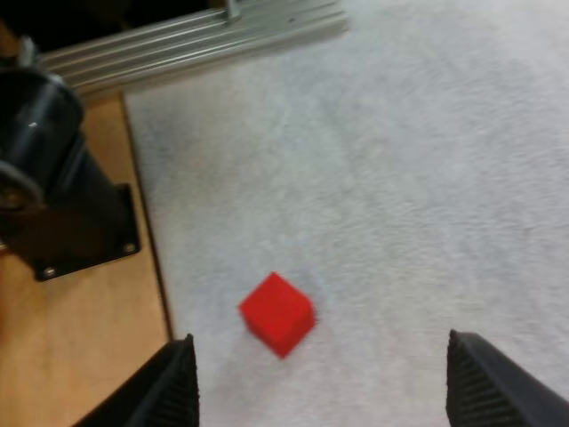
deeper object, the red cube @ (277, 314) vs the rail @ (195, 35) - the rail
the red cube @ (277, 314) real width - 5.2 cm
